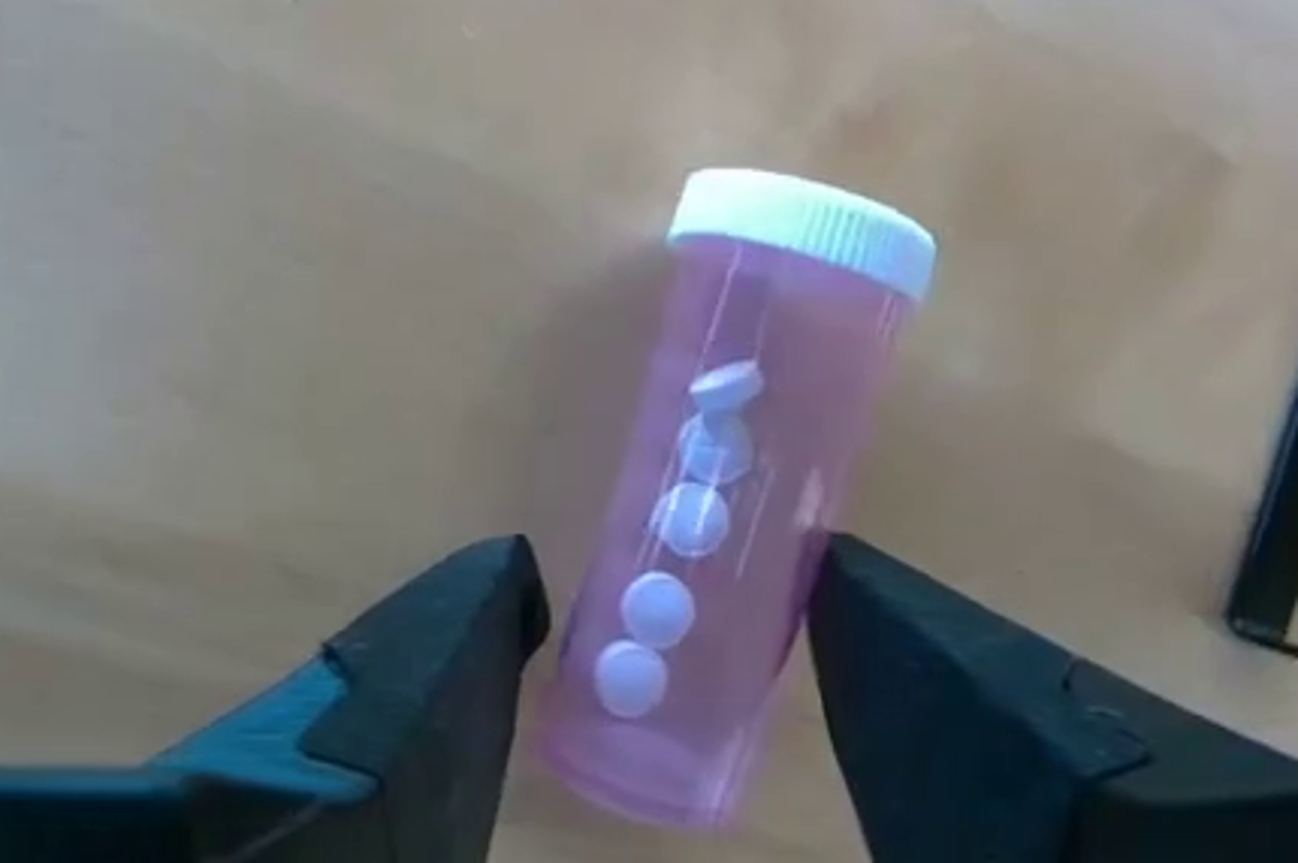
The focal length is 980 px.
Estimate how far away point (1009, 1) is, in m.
0.12
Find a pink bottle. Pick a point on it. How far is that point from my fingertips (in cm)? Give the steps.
Where the fingertips would meet: at (679, 580), depth ≈ 11.0 cm
Pink bottle: at (741, 511), depth ≈ 9.0 cm
Ahead = object depth - fingertip depth = 9.0 - 11.0 = -2.0 cm
Right of the fingertips ≈ 0.4 cm
Down from the fingertips ≈ -1.0 cm
Distance = √(ahead² + right² + down²) = √((-2.0)² + 0.4² + (-1.0)²) = 2.3 cm
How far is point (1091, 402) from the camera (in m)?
0.12
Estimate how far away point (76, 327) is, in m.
0.09
